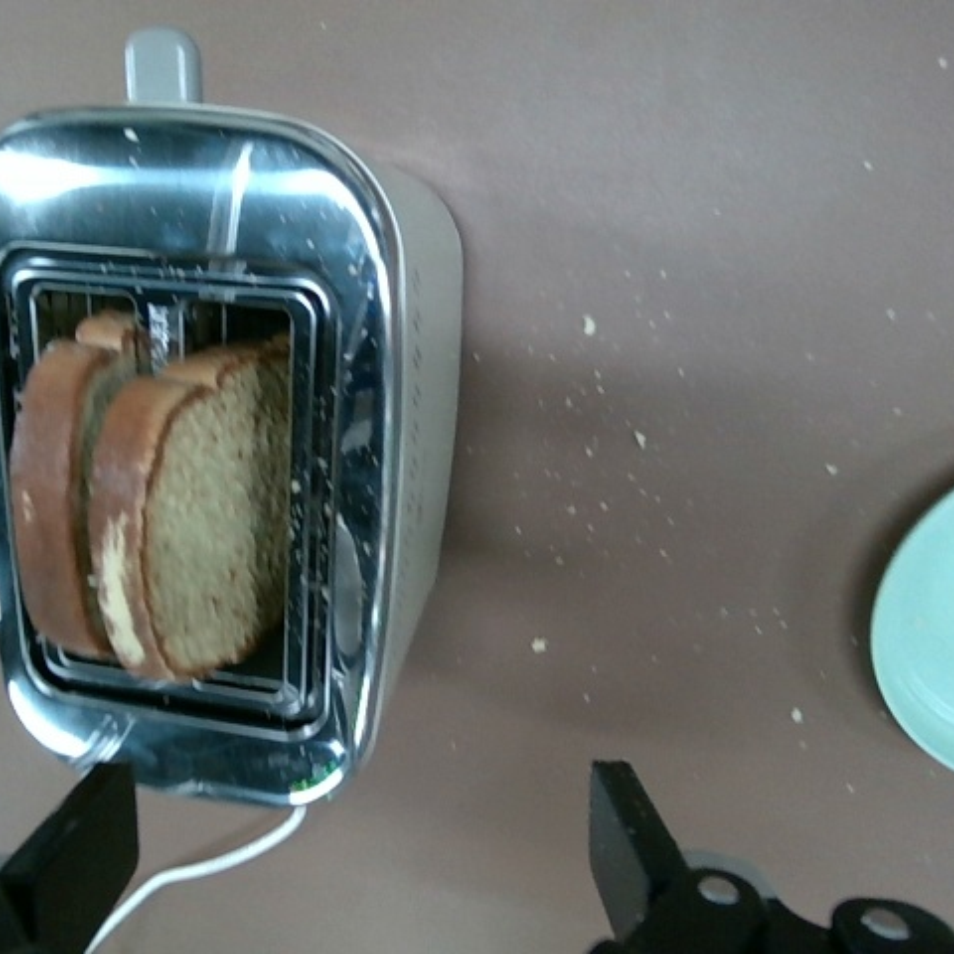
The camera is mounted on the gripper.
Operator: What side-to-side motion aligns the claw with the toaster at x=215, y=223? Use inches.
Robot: Measured sideways from the fingers, the position of the toaster at x=215, y=223 is 1.9 in to the left.
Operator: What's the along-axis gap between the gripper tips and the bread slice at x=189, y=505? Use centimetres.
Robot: In the pointing direction, the distance still to close between the jaws and the bread slice at x=189, y=505 is 7.3 cm.
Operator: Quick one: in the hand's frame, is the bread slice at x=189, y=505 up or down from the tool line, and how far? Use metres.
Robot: For the arm to point straight at the bread slice at x=189, y=505, its up/down shift in the gripper's frame is 0.050 m up.
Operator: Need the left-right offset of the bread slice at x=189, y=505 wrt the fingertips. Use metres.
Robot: The lateral shift required before the jaws line up with the bread slice at x=189, y=505 is 0.058 m to the left.
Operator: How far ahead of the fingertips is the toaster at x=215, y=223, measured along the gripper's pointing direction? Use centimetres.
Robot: The along-axis distance from the fingertips to the toaster at x=215, y=223 works out to 7.6 cm.
